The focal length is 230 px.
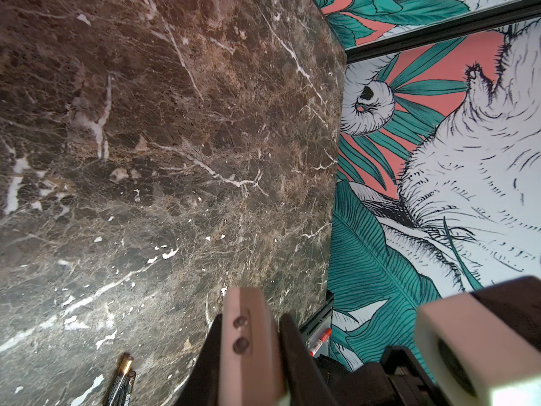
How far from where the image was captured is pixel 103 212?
0.202 metres

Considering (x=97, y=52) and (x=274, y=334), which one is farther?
(x=97, y=52)

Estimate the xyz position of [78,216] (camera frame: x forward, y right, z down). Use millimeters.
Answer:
(186, -167, 11)

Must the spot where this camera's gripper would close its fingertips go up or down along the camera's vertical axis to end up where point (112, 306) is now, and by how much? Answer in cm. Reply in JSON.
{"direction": "down", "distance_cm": 4.8}

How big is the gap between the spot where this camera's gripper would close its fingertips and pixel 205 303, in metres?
0.255

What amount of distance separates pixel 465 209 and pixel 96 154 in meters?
0.766

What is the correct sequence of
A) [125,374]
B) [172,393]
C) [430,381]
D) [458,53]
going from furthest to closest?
[458,53] > [172,393] > [125,374] > [430,381]

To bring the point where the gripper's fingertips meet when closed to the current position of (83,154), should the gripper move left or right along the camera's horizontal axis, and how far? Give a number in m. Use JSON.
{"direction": "left", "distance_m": 0.154}

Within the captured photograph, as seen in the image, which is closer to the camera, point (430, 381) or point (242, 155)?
point (430, 381)

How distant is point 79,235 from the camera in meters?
0.189

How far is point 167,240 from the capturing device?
0.260 m

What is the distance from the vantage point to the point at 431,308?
0.312ft

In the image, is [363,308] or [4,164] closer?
[4,164]

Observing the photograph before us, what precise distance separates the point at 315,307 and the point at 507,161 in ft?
1.867

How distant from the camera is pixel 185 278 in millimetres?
287

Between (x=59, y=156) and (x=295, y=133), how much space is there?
15.48 inches

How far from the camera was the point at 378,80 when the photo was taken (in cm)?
71.1

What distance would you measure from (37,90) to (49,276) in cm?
13.6

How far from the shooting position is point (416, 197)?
663mm

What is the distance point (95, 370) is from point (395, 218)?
72.3 cm

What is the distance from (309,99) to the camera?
1.697ft

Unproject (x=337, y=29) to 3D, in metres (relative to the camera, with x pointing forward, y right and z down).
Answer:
(0.637, 0.184, -0.454)

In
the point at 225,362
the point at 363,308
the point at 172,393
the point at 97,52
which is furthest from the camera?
the point at 363,308

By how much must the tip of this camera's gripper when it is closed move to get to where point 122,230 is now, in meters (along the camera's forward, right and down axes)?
(0.123, -0.140, -0.022)

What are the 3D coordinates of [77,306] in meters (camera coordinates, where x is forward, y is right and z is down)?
(0.193, -0.173, 0.086)

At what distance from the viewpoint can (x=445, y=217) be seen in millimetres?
630

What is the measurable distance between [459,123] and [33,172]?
32.16 inches
